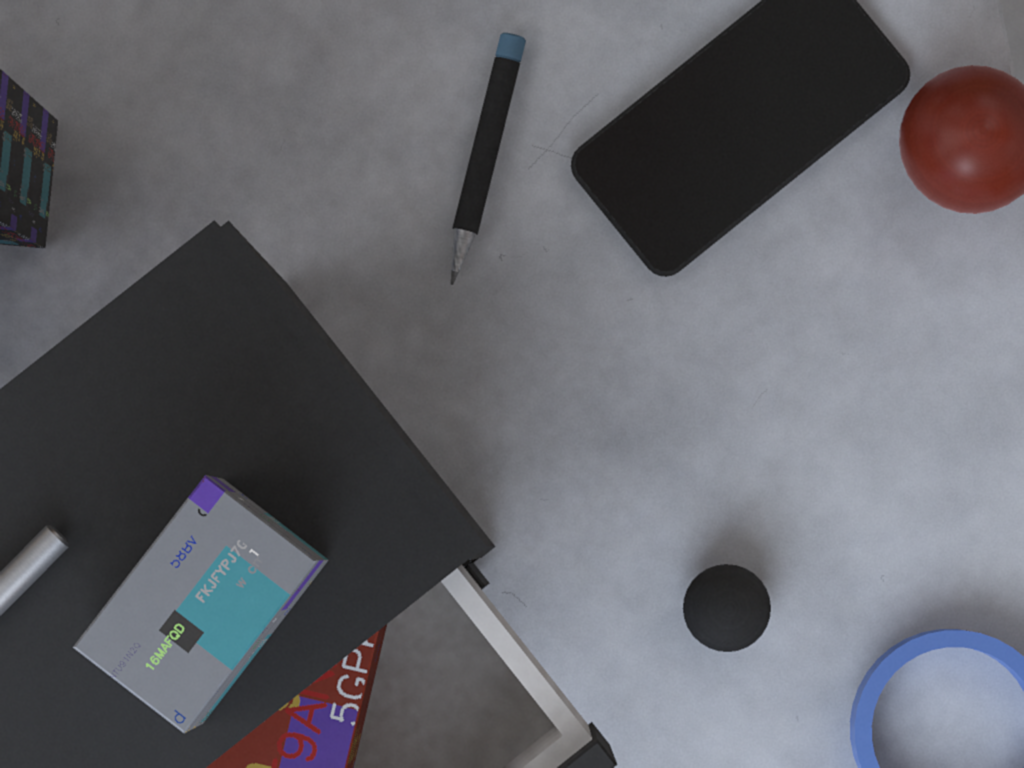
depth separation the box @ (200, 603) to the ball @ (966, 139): 0.31 metres
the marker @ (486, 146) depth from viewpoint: 1.55 metres
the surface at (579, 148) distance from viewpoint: 1.55 metres
